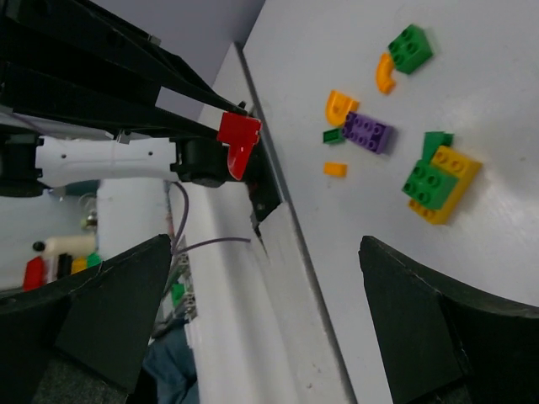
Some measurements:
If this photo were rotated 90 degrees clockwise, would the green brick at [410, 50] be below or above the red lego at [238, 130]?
below
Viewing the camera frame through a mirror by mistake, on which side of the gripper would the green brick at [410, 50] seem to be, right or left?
left
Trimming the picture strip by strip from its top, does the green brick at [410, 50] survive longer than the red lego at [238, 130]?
no
